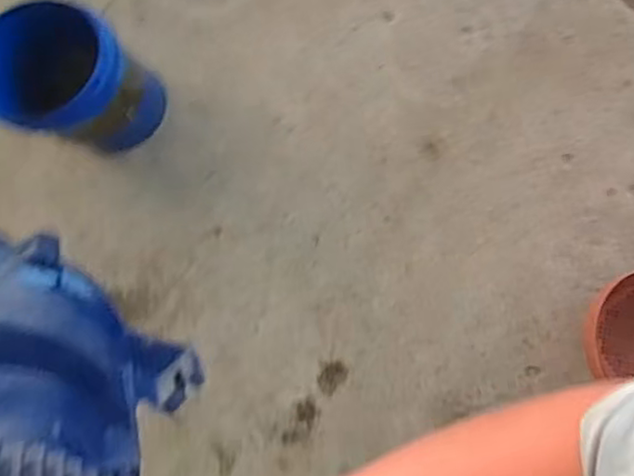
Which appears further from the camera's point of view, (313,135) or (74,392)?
(313,135)

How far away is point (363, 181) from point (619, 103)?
0.669 meters

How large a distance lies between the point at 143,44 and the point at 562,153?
3.739 feet

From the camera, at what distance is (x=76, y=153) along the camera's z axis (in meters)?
1.631

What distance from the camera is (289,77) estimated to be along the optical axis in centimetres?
159.8

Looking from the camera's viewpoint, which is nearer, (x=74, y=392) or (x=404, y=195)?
(x=74, y=392)

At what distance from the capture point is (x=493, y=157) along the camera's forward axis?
4.777 ft

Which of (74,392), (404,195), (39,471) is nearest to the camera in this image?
(39,471)

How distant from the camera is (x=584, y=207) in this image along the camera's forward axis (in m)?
1.402

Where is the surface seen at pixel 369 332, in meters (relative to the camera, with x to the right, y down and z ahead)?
(0.135, 0.209, 1.500)

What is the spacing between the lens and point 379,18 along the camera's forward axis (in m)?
1.581

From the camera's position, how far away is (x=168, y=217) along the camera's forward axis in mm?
1640

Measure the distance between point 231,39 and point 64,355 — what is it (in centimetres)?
112.1

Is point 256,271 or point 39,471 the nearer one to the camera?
point 39,471

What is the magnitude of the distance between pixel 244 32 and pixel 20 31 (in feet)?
1.622

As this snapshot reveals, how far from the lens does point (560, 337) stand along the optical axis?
1.400 meters

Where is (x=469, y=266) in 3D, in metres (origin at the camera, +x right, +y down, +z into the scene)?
(0.371, 0.064, 1.465)

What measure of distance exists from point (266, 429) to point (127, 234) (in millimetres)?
573

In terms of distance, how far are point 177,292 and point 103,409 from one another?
35.24 inches

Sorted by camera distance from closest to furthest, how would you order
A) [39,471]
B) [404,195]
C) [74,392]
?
[39,471] < [74,392] < [404,195]

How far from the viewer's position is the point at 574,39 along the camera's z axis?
1448 millimetres

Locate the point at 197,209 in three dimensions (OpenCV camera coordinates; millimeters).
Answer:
(-280, -86, 1629)

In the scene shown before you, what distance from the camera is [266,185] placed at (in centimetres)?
158.4
